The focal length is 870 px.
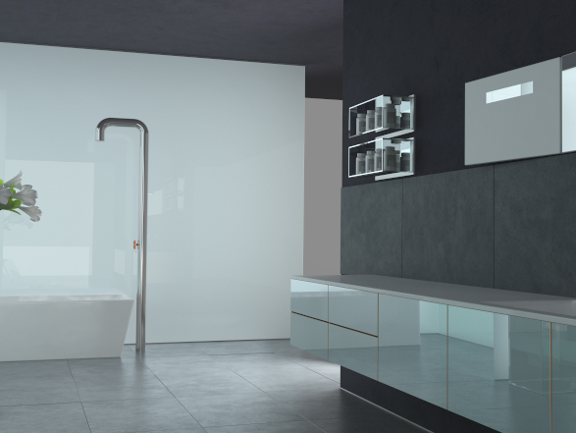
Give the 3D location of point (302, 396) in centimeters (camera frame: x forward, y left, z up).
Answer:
(767, -13, -158)

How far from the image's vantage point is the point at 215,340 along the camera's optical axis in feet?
38.3

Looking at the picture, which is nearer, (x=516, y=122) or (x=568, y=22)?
(x=568, y=22)

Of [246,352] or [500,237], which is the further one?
[246,352]

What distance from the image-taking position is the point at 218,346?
11.2 m

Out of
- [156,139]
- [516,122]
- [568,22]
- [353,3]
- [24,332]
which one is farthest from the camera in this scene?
[156,139]

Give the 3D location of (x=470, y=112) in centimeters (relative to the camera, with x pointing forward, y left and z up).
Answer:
(547, -116, 66)

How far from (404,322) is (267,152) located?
7221mm

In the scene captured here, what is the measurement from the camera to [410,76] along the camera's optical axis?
21.9 ft

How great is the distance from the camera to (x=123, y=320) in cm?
1016

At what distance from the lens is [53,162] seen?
11.1 m

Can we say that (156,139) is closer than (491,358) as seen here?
No

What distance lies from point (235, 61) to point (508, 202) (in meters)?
7.20

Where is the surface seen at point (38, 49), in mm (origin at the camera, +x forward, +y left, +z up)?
(11102, 3115, 2094)

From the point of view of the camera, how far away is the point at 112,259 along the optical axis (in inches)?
445

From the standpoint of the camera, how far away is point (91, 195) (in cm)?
1125

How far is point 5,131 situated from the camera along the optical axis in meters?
11.0

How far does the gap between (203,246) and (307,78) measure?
321 cm

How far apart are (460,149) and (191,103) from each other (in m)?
6.36

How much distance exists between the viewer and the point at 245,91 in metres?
11.8

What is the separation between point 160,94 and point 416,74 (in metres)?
5.64

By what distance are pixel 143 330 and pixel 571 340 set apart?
788 cm

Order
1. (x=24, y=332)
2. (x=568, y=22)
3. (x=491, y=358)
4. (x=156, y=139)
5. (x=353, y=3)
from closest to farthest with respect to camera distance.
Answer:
(x=491, y=358) → (x=568, y=22) → (x=353, y=3) → (x=24, y=332) → (x=156, y=139)
